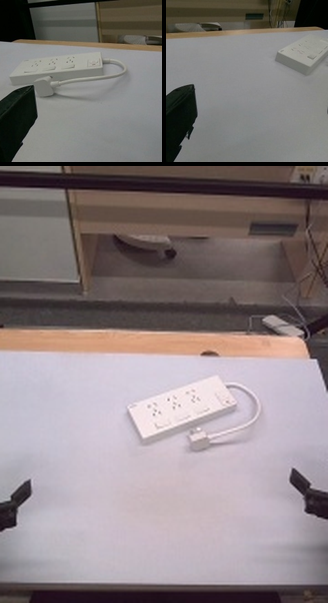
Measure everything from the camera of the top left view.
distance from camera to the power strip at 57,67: 34 cm.
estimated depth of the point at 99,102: 25 cm.
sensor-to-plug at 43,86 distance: 28 cm.
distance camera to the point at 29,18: 163 cm.
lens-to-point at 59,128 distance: 22 cm.
